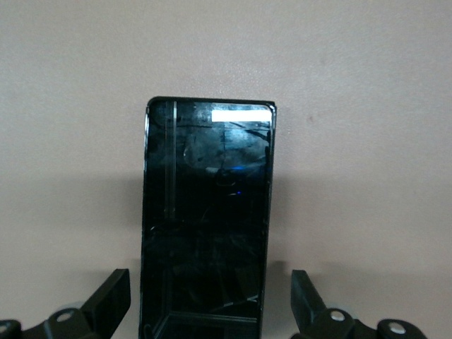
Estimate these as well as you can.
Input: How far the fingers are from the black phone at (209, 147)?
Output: That's about 7.8 cm.
